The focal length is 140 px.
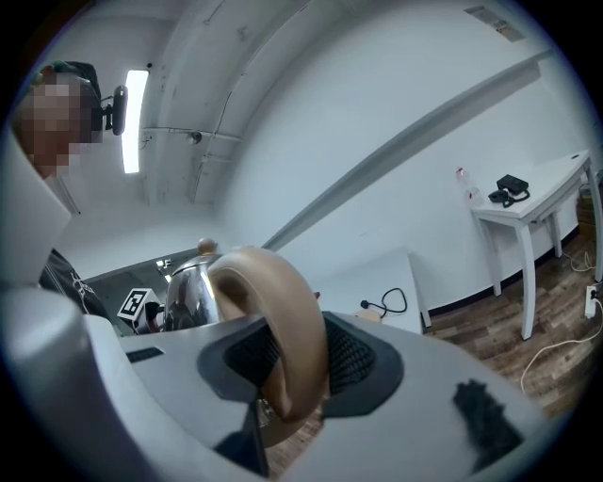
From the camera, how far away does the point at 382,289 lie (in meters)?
0.569

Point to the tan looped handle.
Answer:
(273, 283)

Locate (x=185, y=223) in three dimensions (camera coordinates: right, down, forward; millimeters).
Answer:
(-2224, -309, 2248)

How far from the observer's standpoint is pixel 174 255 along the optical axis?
2.010m

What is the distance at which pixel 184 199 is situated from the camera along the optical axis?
2374mm

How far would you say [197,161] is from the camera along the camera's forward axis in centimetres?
185.6

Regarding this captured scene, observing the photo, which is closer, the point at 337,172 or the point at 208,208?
the point at 337,172

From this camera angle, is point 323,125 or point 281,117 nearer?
point 323,125

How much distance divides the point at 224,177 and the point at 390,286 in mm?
2813

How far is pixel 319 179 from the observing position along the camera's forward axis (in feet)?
3.894

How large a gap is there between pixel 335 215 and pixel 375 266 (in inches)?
24.29

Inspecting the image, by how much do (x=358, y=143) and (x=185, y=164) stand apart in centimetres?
260.3

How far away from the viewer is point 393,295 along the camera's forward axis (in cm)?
46.7

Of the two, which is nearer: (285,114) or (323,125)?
(323,125)

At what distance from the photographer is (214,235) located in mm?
2556

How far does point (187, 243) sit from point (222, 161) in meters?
1.561

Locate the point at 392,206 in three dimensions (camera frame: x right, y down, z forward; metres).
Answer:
(0.715, -0.264, 1.007)

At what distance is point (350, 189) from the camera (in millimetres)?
1187
